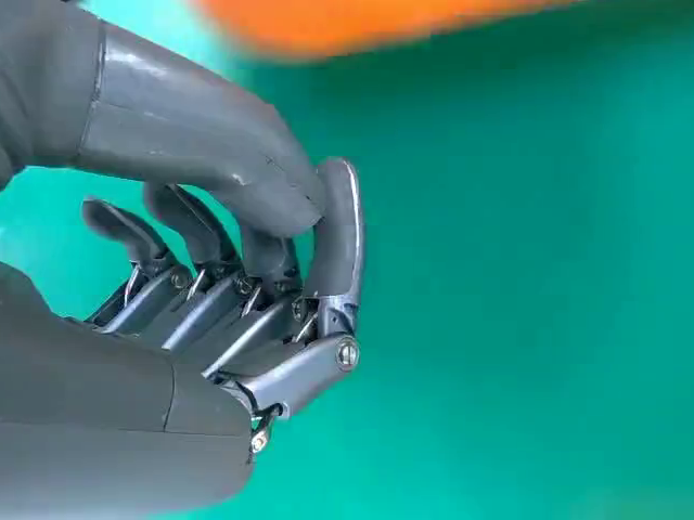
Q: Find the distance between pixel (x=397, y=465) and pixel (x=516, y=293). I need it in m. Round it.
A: roughly 0.10 metres
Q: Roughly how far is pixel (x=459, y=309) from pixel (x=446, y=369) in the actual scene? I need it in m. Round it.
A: roughly 0.03 metres
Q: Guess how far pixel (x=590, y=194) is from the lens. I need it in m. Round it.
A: roughly 0.17 metres
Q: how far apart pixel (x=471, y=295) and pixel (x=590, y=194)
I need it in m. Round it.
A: roughly 0.06 metres
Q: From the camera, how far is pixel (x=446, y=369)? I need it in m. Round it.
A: roughly 0.20 metres
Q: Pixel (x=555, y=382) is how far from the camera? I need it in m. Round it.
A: roughly 0.19 metres
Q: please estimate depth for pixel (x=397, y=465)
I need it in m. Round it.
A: roughly 0.23 metres
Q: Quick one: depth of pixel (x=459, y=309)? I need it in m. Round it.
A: roughly 0.19 metres
